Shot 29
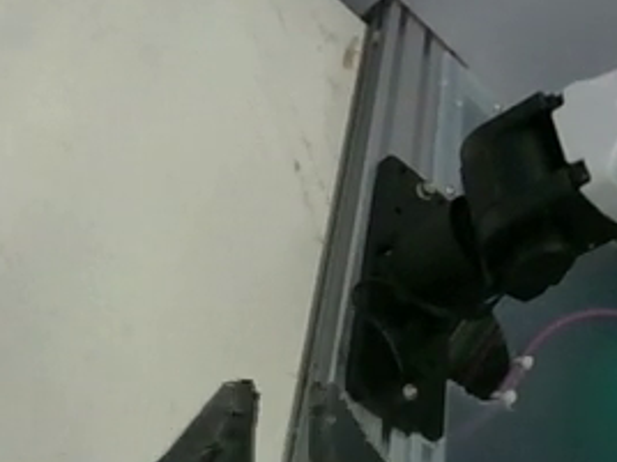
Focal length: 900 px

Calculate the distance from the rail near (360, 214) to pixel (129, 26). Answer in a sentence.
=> It comes to 18.0 centimetres.
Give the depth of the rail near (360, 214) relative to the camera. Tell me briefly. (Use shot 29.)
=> Depth: 57.1 centimetres.
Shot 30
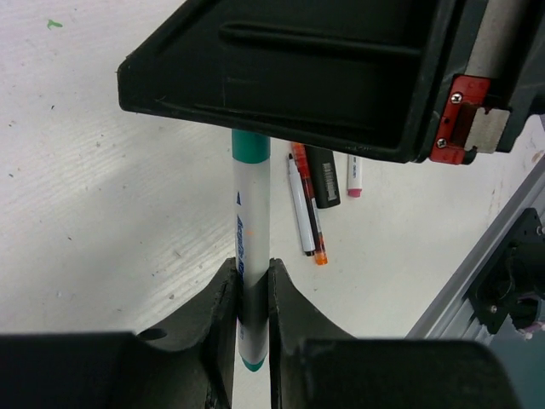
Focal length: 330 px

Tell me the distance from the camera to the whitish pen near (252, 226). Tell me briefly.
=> About 11.5 centimetres.
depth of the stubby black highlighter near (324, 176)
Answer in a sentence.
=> It's roughly 28.8 centimetres from the lens.
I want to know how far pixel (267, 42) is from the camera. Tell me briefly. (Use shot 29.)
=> About 60.6 centimetres from the camera.
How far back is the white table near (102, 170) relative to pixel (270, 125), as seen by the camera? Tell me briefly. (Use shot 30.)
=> 12.5 centimetres more distance.
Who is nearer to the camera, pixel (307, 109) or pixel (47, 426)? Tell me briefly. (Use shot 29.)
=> Closer: pixel (47, 426)
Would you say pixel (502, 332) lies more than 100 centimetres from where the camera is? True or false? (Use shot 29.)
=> False
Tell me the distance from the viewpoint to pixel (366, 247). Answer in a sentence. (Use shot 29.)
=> That's 55.5 centimetres.
